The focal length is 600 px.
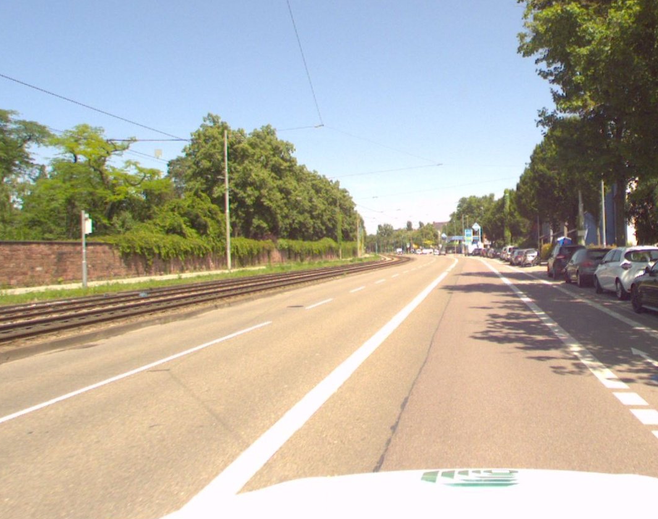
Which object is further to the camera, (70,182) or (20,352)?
(70,182)

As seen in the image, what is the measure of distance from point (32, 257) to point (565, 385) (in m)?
29.5

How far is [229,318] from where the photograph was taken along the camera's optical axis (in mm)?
16205

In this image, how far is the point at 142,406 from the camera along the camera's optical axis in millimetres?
6765

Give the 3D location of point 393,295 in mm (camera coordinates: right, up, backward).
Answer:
(2338, -1202, -20522)

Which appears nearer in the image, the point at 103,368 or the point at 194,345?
the point at 103,368

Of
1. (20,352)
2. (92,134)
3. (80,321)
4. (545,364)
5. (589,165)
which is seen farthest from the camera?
(92,134)

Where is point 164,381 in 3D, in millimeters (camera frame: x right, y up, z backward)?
(-1908, -1477, -8074)

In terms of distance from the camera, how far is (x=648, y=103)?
15166mm

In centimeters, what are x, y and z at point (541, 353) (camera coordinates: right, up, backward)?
(318, -139, -850)

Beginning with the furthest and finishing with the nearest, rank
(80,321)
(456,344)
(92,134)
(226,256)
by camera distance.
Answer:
(92,134) → (226,256) → (80,321) → (456,344)

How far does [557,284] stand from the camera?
970 inches

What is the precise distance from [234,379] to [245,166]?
60.6 meters

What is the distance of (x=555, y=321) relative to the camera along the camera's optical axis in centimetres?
1207

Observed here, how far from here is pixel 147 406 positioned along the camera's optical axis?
6.76m

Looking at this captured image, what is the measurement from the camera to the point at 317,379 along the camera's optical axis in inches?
288

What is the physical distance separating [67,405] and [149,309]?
45.7ft

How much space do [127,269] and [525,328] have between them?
31408mm

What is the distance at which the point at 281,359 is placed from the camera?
9074 mm

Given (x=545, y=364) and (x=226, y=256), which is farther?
(x=226, y=256)

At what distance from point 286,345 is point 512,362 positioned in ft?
13.3

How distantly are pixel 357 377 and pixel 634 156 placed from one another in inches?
590

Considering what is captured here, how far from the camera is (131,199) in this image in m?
60.3
